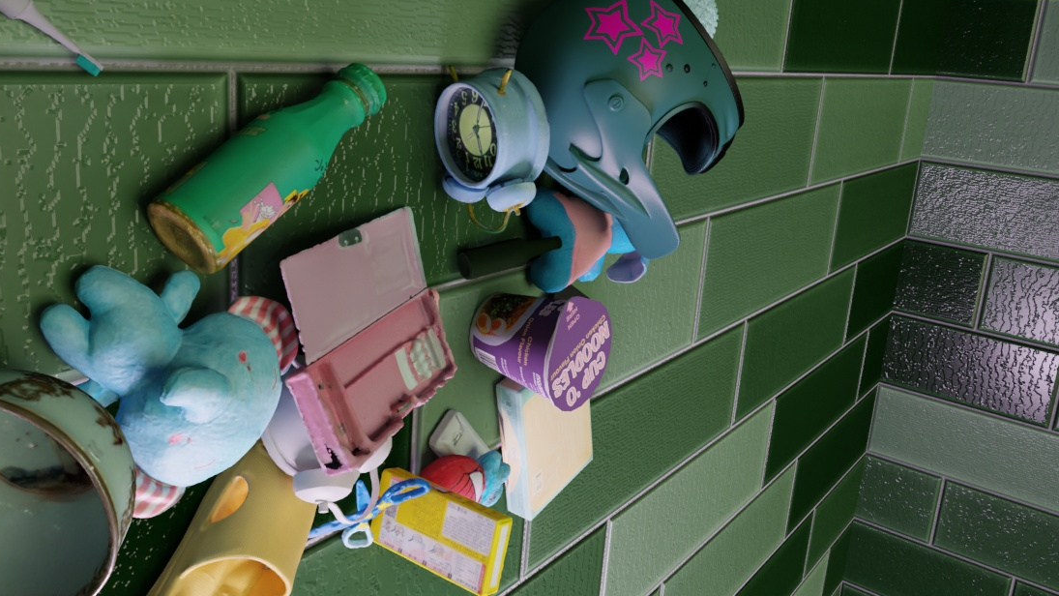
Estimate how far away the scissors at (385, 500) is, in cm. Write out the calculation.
Opposite edges: (306, 546), (429, 482)
Real span across the line of sight: about 13.3 cm
Span in pixels = sqrt((429 - 306)^2 + (546 - 482)^2) = 139 px
Focal length: about 890 px
Distance from the camera = focal length * real span / span in pixels = 890 * 13.3 / 139 = 85.2 cm
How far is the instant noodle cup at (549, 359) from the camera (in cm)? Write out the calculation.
Opposite edges: (470, 348), (611, 348)
Real span across the line of sight: about 15.3 cm
Span in pixels = 611 - 470 = 141 px
Distance from the camera = focal length * real span / span in pixels = 890 * 15.3 / 141 = 96.6 cm
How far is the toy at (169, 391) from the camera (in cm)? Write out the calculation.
Opposite edges: (96, 265), (206, 481)
Real span across the line of sight: about 17.2 cm
Span in pixels = sqrt((206 - 96)^2 + (481 - 265)^2) = 242 px
Distance from the camera = focal length * real span / span in pixels = 890 * 17.2 / 242 = 63.3 cm
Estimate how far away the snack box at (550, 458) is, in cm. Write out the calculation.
Opposite edges: (515, 382), (529, 521)
Real span across the line of sight: about 17.4 cm
Span in pixels = sqrt((529 - 515)^2 + (521 - 382)^2) = 140 px
Distance from the camera = focal length * real span / span in pixels = 890 * 17.4 / 140 = 110.6 cm
